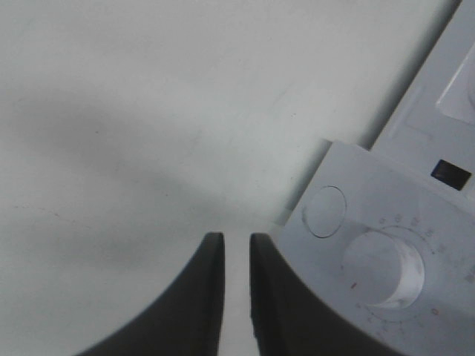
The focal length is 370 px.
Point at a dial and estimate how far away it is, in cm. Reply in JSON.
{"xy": [381, 271], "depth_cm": 18.1}
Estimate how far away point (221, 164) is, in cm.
26.0
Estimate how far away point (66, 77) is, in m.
0.205
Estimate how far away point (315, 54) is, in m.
0.252
